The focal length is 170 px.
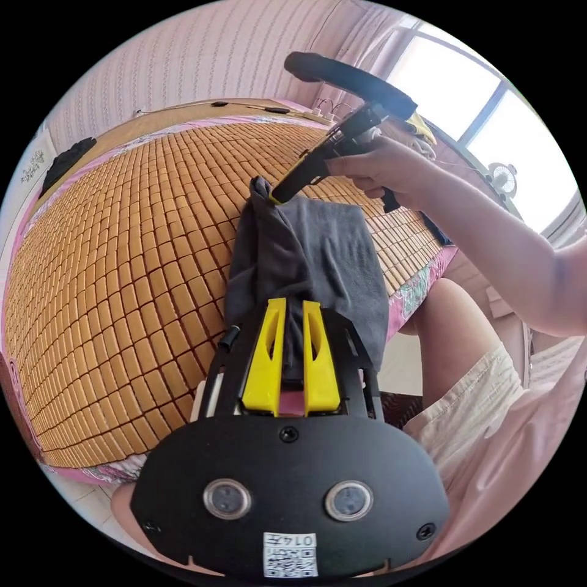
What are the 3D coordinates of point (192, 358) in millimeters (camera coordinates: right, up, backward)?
(-105, -60, -152)

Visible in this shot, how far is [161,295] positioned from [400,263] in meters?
0.39

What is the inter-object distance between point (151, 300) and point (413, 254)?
0.48 meters

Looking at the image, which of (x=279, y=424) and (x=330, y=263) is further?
(x=330, y=263)

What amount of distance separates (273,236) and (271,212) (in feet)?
0.13

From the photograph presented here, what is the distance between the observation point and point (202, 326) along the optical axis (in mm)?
167

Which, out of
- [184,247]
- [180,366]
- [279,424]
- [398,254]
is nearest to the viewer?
[279,424]

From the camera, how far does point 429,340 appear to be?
0.28 meters

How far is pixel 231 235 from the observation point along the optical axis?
8.63 inches

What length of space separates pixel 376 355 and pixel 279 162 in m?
0.45

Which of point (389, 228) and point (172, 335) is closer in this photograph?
point (172, 335)

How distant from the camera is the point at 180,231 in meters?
0.20

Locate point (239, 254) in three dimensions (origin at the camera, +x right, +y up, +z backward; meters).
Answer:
(-0.069, 0.056, -0.203)

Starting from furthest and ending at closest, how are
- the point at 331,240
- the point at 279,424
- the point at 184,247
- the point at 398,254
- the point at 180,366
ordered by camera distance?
the point at 398,254, the point at 331,240, the point at 184,247, the point at 180,366, the point at 279,424

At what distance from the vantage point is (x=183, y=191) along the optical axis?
23.4 cm

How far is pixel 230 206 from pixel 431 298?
446mm

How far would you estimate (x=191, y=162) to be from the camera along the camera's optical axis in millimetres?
270

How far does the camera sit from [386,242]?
0.31m

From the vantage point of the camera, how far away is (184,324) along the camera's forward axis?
0.532 ft

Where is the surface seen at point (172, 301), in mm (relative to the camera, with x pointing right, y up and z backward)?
(-140, -2, -167)

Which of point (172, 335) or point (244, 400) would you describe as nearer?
point (244, 400)

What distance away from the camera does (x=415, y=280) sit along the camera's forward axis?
300mm

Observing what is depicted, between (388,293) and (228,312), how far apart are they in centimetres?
23.7
